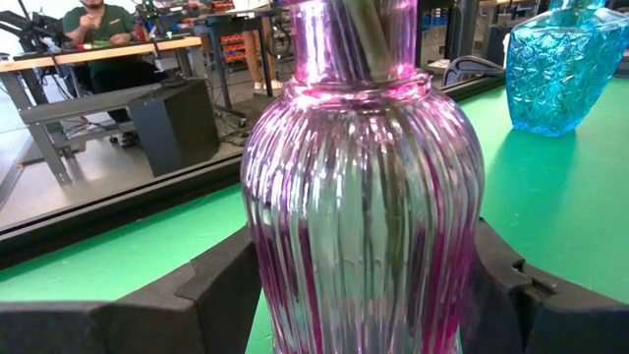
Operator: To slide the pink vase seen at 361,176 horizontally in the image until it touches the turquoise vase seen at 568,43, which way does the pink vase seen at 361,176 move, right or left? Answer in JSON.
Robot: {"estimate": "right"}
Operator: If a vertical line swept across the image from left to right, which would it hit last: the turquoise vase seen at 568,43 or the pink vase seen at 361,176? Answer in JSON.
Robot: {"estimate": "the turquoise vase"}
Operator: If both were the same real size, which would look bigger in the photo: the turquoise vase seen at 568,43 or the pink vase seen at 361,176? Answer in JSON.
Robot: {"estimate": "the pink vase"}
Operator: Viewed upside down, would the turquoise vase seen at 568,43 look lower in the photo than the pink vase seen at 361,176? Answer in JSON.
Robot: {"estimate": "yes"}
Operator: For an observer way out past the pink vase seen at 361,176 and the turquoise vase seen at 568,43, facing the camera, which would be the background object, the turquoise vase seen at 568,43 or the pink vase seen at 361,176? Answer in JSON.
Robot: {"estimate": "the pink vase"}
